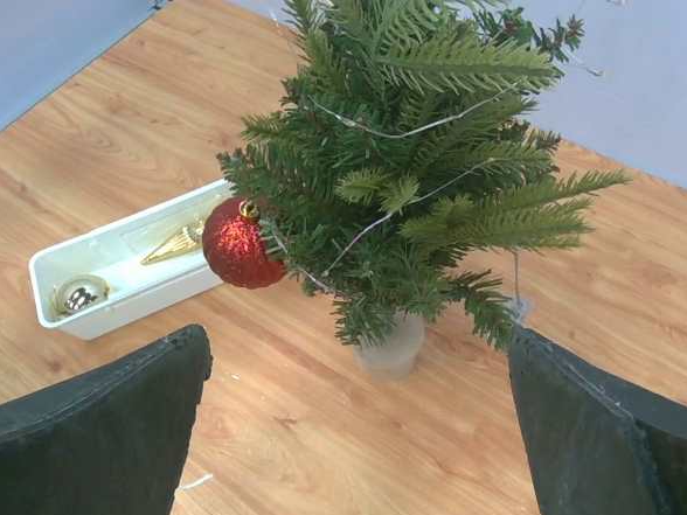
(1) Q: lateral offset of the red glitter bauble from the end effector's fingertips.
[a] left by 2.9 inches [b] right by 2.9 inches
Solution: [a] left by 2.9 inches
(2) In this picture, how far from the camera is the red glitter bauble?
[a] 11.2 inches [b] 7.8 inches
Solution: [a] 11.2 inches
